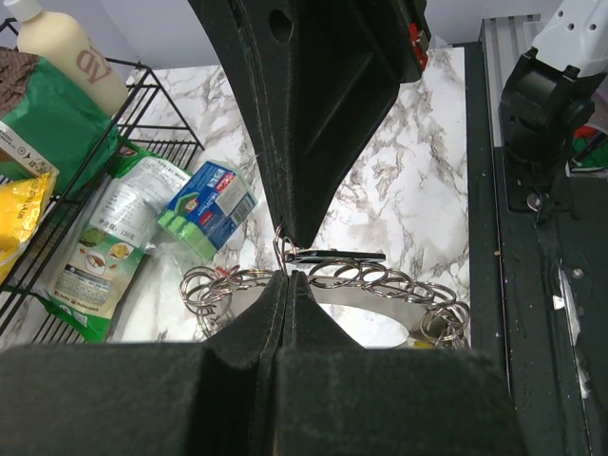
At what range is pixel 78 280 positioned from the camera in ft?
1.505

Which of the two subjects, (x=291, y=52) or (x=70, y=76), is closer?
(x=291, y=52)

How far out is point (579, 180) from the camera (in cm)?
47.4

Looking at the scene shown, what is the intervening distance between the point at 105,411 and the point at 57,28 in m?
0.555

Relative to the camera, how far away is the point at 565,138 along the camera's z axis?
442 mm

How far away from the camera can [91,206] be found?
47.6 cm

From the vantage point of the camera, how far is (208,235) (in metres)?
0.508

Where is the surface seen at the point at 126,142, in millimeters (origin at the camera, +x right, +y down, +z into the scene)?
(-273, -136, 561)

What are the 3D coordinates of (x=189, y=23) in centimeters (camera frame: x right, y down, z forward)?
(-24.4, -43.7, 77.0)

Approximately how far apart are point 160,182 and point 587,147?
1.927 feet

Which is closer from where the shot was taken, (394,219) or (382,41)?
(382,41)

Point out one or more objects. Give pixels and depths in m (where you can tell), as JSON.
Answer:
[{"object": "sponge pack", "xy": [209, 204], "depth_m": 0.492}, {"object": "black wire basket", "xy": [152, 106]}, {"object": "small dark key", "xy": [334, 255]}, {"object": "green packet", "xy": [103, 249], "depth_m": 0.470}]

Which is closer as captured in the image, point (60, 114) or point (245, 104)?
point (245, 104)

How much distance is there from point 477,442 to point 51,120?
488mm

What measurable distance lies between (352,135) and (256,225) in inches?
15.90

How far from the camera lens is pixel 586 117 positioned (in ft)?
1.331

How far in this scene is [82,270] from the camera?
0.460 meters

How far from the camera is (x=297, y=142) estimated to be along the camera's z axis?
135 millimetres
